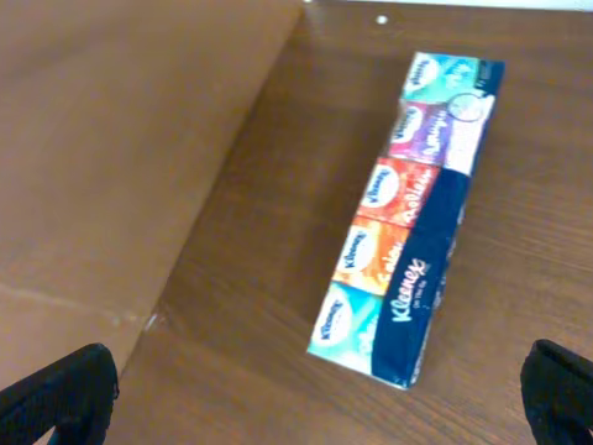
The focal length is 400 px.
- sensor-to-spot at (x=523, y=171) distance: 0.329 m
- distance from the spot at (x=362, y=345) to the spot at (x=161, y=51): 0.294 m
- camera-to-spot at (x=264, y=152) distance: 0.439 m
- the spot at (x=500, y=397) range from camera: 0.276 m
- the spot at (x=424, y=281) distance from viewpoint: 0.267 m
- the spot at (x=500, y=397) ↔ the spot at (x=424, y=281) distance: 0.106 m
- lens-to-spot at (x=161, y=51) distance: 0.354 m
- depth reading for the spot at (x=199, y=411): 0.358 m
